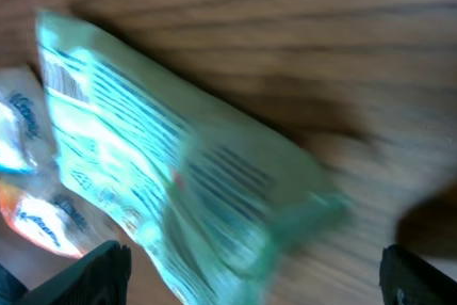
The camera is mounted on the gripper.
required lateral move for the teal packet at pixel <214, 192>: Left.
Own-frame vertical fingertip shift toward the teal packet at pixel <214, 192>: Up.
